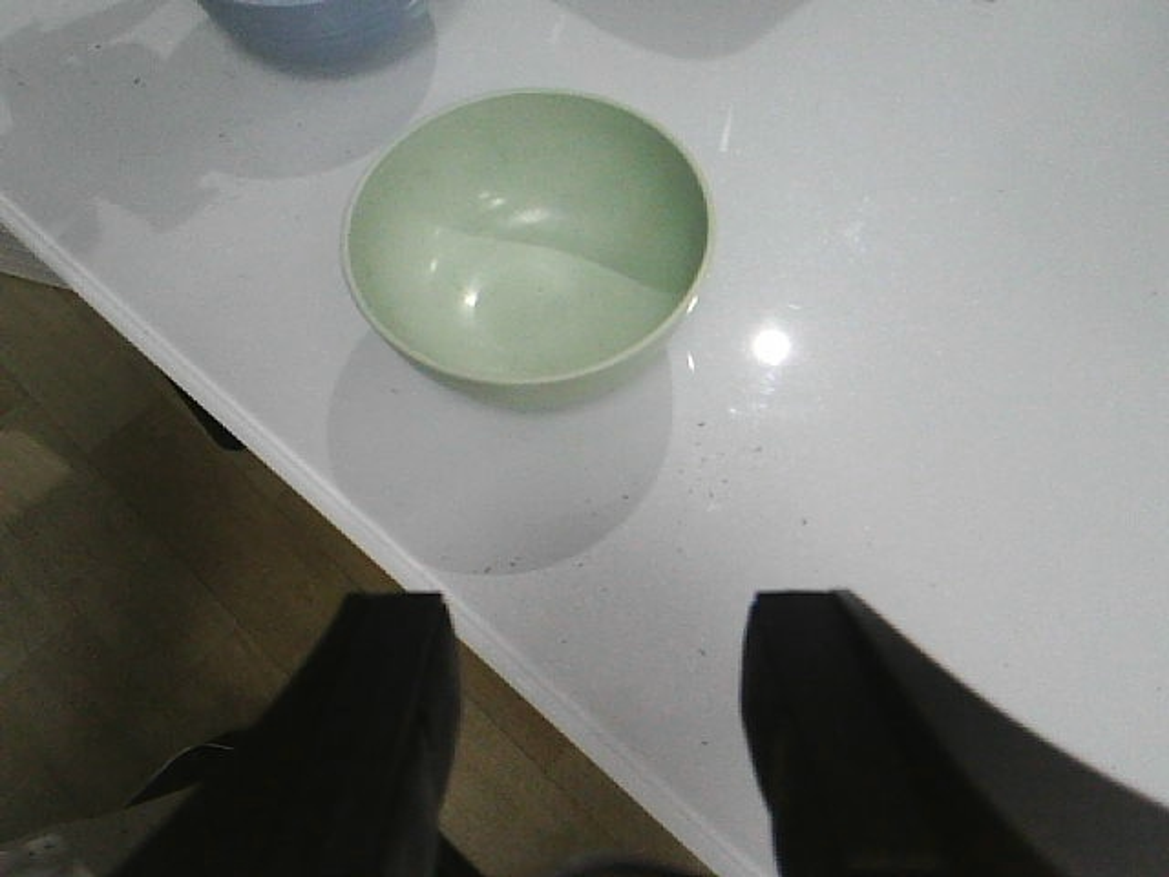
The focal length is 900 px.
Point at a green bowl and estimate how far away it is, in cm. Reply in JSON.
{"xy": [530, 232], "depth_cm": 37.0}
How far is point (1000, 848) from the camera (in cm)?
6.7
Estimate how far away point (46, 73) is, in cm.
45.1
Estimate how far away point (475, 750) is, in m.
1.00
